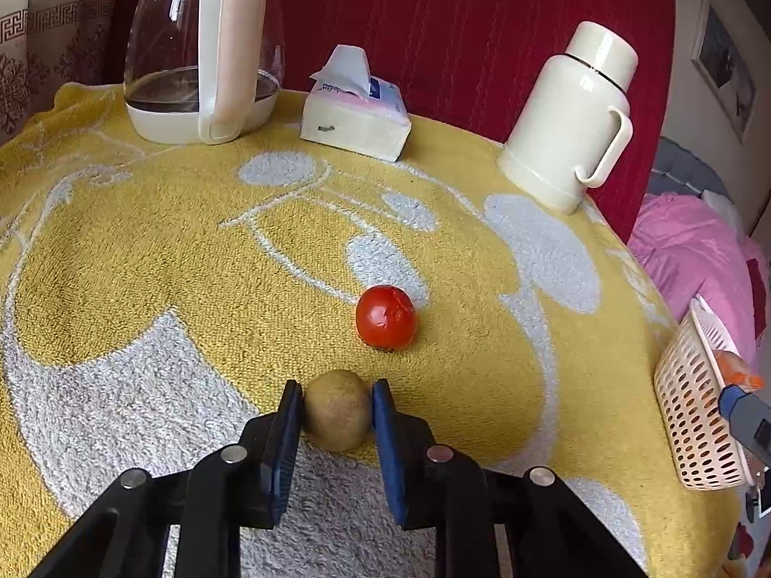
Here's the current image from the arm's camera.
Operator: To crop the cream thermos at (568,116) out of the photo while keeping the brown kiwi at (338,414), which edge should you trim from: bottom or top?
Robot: top
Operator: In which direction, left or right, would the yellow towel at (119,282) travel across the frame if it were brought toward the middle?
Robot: right
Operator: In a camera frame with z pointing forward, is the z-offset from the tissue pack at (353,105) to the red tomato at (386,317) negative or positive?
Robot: negative
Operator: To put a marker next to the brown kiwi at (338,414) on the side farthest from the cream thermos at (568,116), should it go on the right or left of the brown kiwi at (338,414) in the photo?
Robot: left
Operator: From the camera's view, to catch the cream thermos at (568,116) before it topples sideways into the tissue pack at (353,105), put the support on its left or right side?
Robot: left
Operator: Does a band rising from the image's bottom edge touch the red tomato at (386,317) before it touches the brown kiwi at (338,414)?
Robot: no
